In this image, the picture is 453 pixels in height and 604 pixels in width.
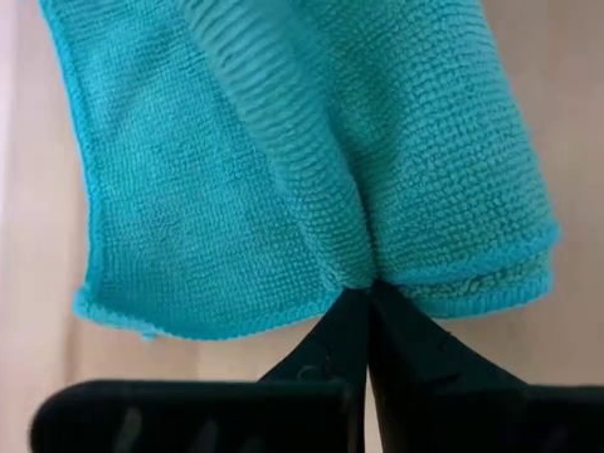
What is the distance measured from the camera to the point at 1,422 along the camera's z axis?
156mm

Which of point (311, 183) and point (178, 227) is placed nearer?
point (311, 183)

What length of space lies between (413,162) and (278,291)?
60 mm

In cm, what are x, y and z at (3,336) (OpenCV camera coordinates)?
(-10.9, 4.0, 15.5)

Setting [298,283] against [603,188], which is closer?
[603,188]

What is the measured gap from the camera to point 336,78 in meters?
0.122

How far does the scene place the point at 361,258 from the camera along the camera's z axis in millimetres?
119

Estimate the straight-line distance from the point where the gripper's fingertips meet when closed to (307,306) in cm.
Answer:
2.9

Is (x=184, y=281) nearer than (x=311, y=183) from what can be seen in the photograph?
No

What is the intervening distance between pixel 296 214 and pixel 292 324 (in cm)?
3.7

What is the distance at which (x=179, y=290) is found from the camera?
0.486ft

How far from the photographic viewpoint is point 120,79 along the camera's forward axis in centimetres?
15.4

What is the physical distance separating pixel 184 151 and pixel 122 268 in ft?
0.160

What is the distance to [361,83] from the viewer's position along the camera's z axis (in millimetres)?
118

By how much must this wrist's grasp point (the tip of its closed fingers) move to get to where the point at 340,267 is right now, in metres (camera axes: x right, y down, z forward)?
(-0.006, -0.008, 0.012)

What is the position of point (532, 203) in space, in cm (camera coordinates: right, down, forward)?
(6.0, -0.6, 10.1)

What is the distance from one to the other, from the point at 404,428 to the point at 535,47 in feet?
0.328

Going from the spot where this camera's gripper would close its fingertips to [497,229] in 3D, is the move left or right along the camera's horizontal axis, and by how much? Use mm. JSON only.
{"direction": "right", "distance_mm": 33}

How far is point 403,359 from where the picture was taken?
68mm

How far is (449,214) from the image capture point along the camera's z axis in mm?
106

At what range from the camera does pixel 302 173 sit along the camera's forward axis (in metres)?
0.120

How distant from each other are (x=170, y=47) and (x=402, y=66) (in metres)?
0.085

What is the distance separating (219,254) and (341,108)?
64 millimetres

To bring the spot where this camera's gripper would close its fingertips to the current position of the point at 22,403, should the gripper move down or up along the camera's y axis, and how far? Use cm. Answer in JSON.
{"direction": "down", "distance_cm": 4.5}

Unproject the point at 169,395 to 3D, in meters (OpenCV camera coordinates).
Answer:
(-0.011, 0.014, 0.035)
